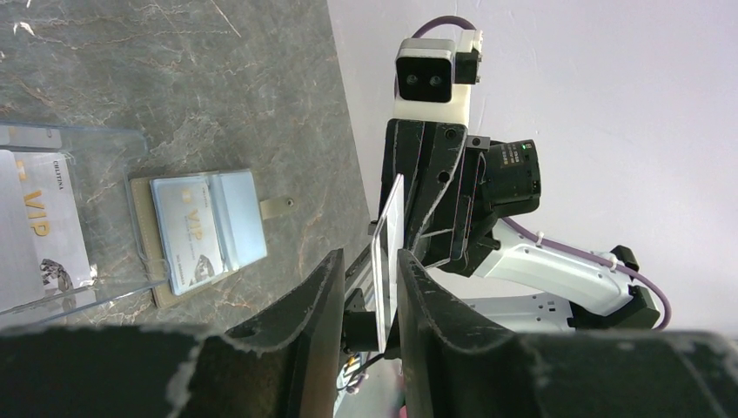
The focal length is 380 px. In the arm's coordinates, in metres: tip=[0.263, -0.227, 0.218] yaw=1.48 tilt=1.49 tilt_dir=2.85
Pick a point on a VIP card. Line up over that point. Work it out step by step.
VIP card: at (183, 204)
Spot straight below the gripper: (35, 303)
Offset right in the image ≈ 0.073 m
Offset up in the image ≈ 0.100 m
Image right, in the arm's axes = (cos(yaw), sin(yaw)) = (cos(1.48), sin(1.48)) = (0.091, 0.996)
Image up, in the arm's axes = (-sin(yaw), cos(yaw)) = (-0.996, 0.091)
Move = offset right × image right + offset up × image up = 0.073 × (0.091, 0.996) + 0.100 × (-0.996, 0.091) = (-0.093, 0.082) m
New position = tip + move = (0.263, -0.227) + (-0.093, 0.082) = (0.170, -0.145) m
Distance to move = √((-0.093)² + 0.082²) = 0.124 m
Already lined up (within 0.02 m)? 0.124 ≥ 0.02, so no
